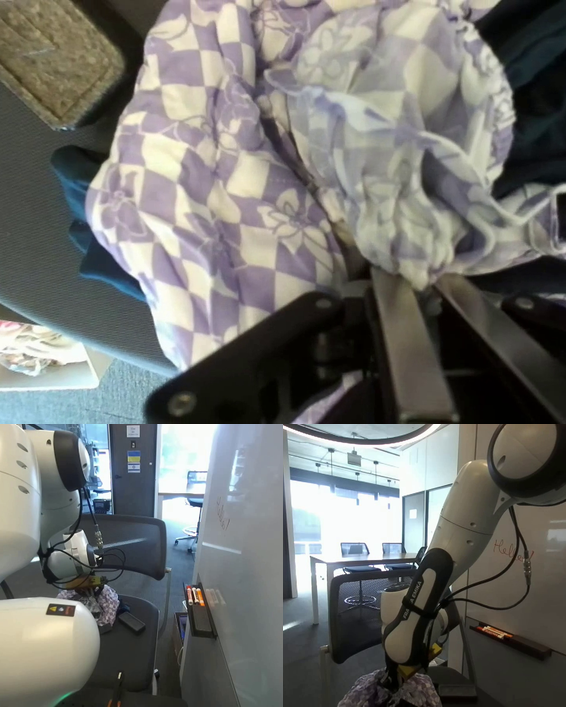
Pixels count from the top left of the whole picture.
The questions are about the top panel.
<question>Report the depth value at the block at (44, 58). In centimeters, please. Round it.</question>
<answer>Around 20 cm.</answer>
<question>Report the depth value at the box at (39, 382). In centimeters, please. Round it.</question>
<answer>Around 139 cm.</answer>
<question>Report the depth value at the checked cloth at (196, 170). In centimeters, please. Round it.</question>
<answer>Around 16 cm.</answer>
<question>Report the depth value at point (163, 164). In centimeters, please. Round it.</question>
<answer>Around 16 cm.</answer>
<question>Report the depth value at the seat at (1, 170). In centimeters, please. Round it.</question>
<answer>Around 25 cm.</answer>
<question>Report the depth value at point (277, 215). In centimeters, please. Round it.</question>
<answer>Around 15 cm.</answer>
